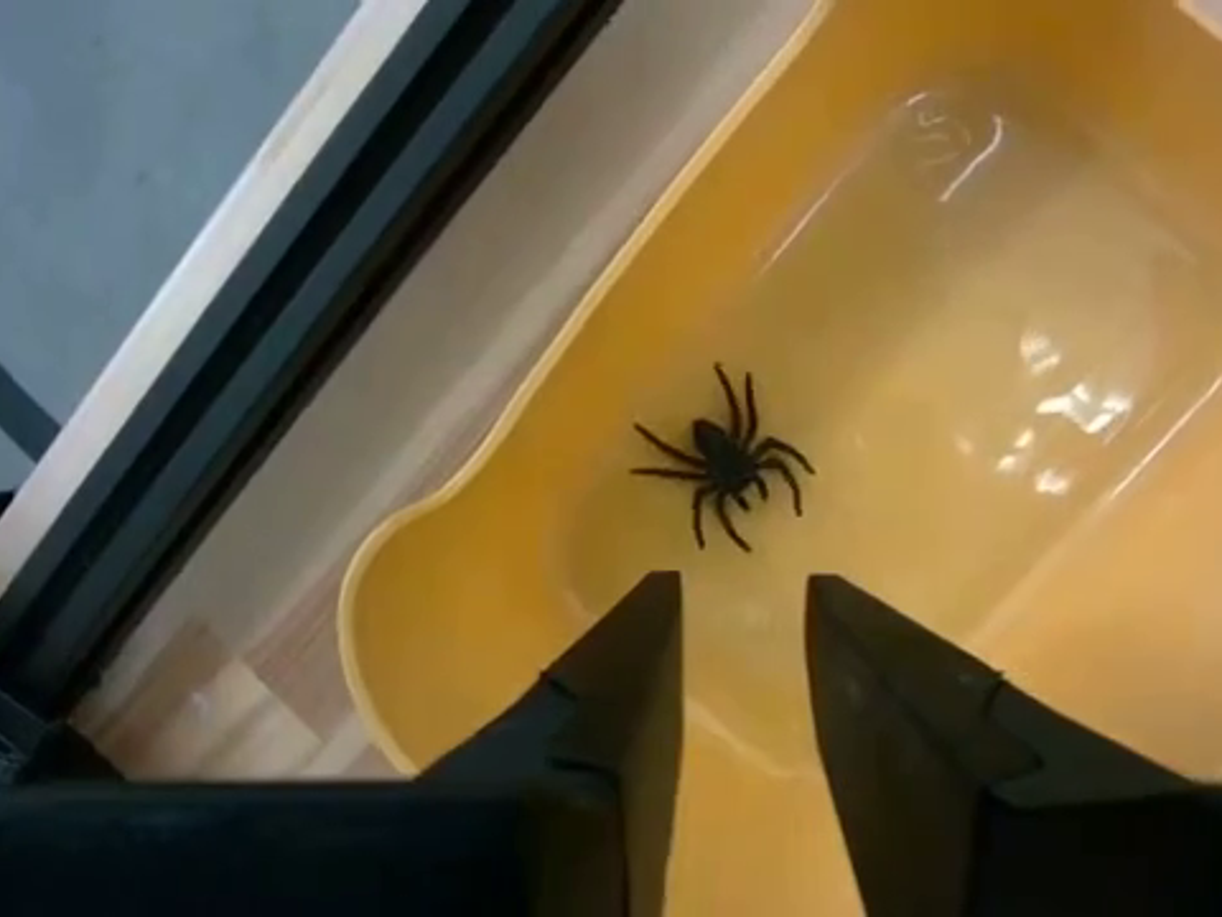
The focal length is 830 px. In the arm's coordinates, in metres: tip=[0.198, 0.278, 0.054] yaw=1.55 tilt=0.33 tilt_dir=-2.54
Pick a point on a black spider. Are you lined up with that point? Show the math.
Black spider: pixel (729, 462)
Spot straight below the gripper: (777, 542)
Gap right in the picture ≈ -0.009 m
Gap up in the picture ≈ 0.016 m
Picture right, in the arm's axes = (cos(yaw), sin(yaw)) = (cos(1.55), sin(1.55)) = (0.021, 1.000)
Picture up, in the arm's axes = (-sin(yaw), cos(yaw)) = (-1.000, 0.021)
Move = gap right × picture right + gap up × picture up = -0.009 × (0.021, 1.000) + 0.016 × (-1.000, 0.021) = (-0.016, -0.009) m
Target = tip + move = (0.198, 0.278) + (-0.016, -0.009) = (0.182, 0.269) m
Length of the move = √((-0.016)² + (-0.009)²) = 0.018 m
Lined up (within 0.02 m)? 0.018 < 0.02, so yes
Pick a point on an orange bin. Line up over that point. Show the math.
Orange bin: pixel (1075, 278)
Spot straight below the gripper: (777, 542)
Gap right in the picture ≈ 0.053 m
Gap up in the picture ≈ 0.049 m
Picture right, in the arm's axes = (cos(yaw), sin(yaw)) = (cos(1.55), sin(1.55)) = (0.021, 1.000)
Picture up, in the arm's axes = (-sin(yaw), cos(yaw)) = (-1.000, 0.021)
Move = gap right × picture right + gap up × picture up = 0.053 × (0.021, 1.000) + 0.049 × (-1.000, 0.021) = (-0.048, 0.054) m
Target = tip + move = (0.198, 0.278) + (-0.048, 0.054) = (0.150, 0.332) m
Length of the move = √((-0.048)² + 0.054²) = 0.072 m
Already lined up (within 0.02 m)? 0.072 ≥ 0.02, so no
